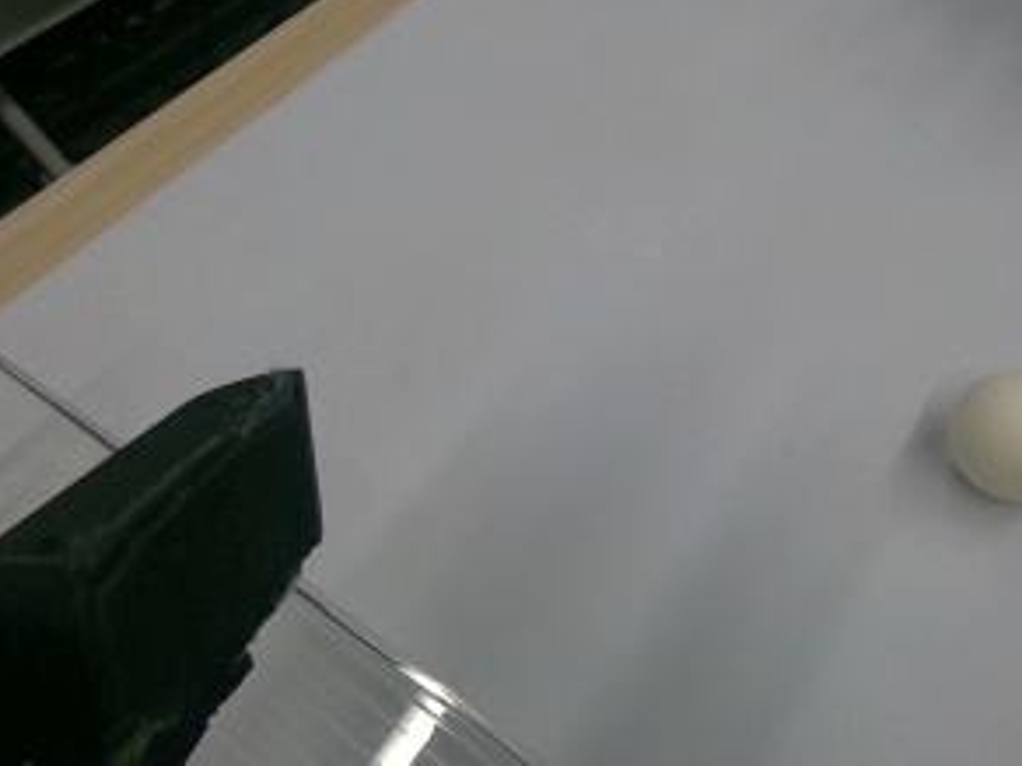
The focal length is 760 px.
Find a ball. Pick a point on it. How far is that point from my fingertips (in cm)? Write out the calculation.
Where the fingertips would meet: pixel (684, 397), depth ≈ 11.4 cm
Ball: pixel (1013, 435), depth ≈ 21.9 cm
Ahead = object depth - fingertip depth = 21.9 - 11.4 = 10.5 cm
Right of the fingertips ≈ 10.4 cm
Down from the fingertips ≈ 1.8 cm
Distance = √(ahead² + right² + down²) = √(10.5² + 10.4² + 1.8²) = 14.9 cm
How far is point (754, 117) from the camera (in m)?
0.374
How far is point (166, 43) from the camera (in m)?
1.861
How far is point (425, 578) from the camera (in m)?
0.251
